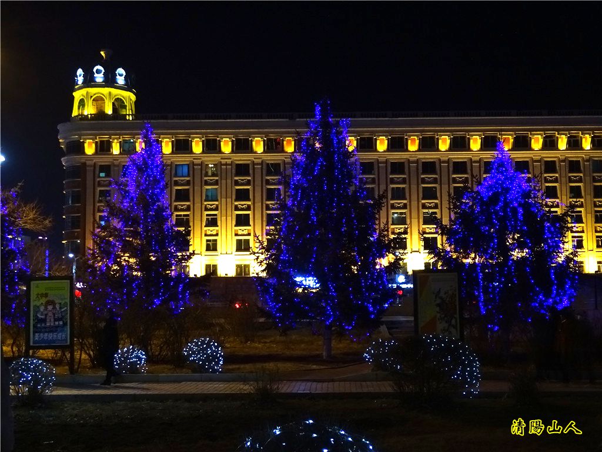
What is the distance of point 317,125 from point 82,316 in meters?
10.6

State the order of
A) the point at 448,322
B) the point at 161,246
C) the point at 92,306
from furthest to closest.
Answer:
the point at 161,246
the point at 92,306
the point at 448,322

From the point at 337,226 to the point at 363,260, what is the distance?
155 centimetres

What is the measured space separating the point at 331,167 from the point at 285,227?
267 centimetres

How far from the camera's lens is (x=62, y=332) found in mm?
18625

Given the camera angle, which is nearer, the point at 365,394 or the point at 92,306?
the point at 365,394

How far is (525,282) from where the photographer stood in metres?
23.3

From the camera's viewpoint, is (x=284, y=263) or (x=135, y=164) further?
(x=135, y=164)

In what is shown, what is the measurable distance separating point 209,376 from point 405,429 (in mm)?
7930

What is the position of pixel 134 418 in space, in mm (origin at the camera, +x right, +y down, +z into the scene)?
(-2755, 3183, 12375)

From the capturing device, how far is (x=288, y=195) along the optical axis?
26750 mm

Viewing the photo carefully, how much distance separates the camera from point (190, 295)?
111 feet

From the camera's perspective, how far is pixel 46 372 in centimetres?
1453

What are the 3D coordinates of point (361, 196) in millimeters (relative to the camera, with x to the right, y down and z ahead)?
(2116, -1022, 26281)

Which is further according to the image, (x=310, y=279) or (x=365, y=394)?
(x=310, y=279)

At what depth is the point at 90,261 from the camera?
33.6 metres

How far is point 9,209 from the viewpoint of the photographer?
24.8 meters

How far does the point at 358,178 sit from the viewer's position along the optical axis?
90.0ft

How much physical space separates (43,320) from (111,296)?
10.2 metres

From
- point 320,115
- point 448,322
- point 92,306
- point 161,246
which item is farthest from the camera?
point 161,246

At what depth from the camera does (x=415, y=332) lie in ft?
58.4

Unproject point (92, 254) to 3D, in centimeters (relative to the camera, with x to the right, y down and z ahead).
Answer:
(-937, 128, 3356)

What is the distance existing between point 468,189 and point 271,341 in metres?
10.3
